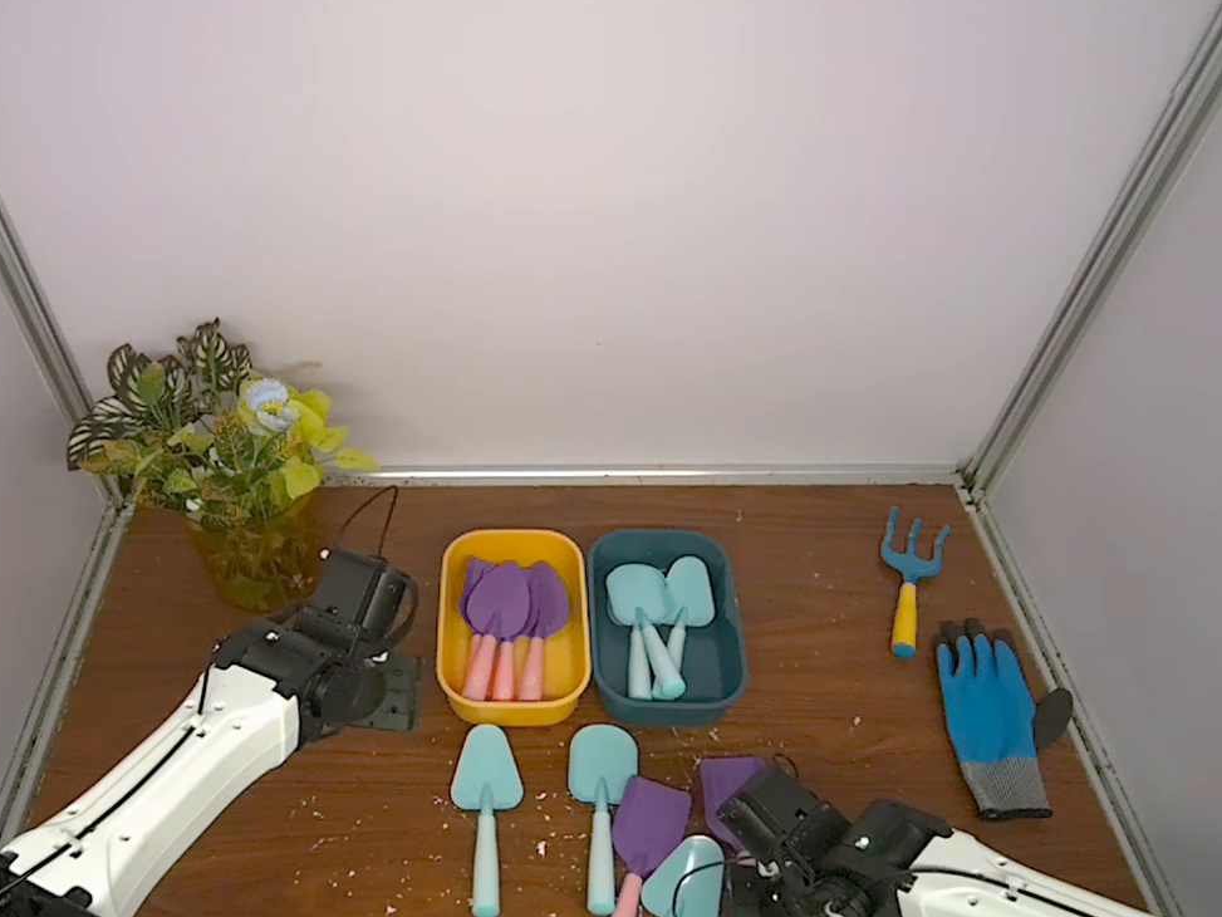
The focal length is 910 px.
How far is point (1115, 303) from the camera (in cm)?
100.2
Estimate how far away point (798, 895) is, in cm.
67.1
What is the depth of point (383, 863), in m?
0.897
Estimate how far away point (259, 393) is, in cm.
95.8
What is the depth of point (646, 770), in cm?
94.6
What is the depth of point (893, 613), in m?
1.075
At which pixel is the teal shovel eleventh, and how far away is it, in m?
(688, 579), 1.089 m
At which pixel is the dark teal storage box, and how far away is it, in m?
(717, 666), 1.027 m
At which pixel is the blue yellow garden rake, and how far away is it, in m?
(911, 565), 1.127 m
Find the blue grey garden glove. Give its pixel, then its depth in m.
(1001, 726), 0.979 m
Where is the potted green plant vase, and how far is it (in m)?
(245, 459), 0.990 m
